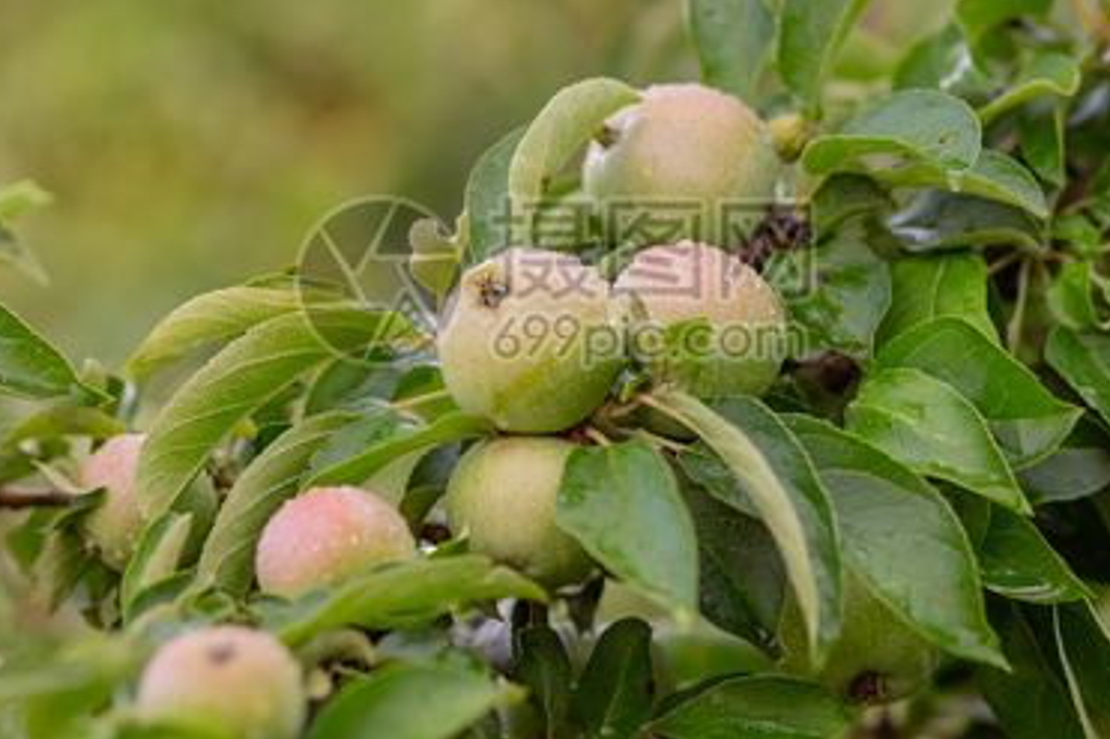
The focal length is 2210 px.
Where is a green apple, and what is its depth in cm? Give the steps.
Location: (683, 169)
Edges: (584, 175), (782, 163)
Span in pixels = √((782 − 584)² + (175 − 163)²) = 198 px
Actual span ≈ 5.7 cm
Depth = focal length × actual span ÷ span in pixels = 2210 × 5.7 ÷ 198 = 63.6 cm
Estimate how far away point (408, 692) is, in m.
0.48
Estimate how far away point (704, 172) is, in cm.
63.0
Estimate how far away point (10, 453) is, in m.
0.65
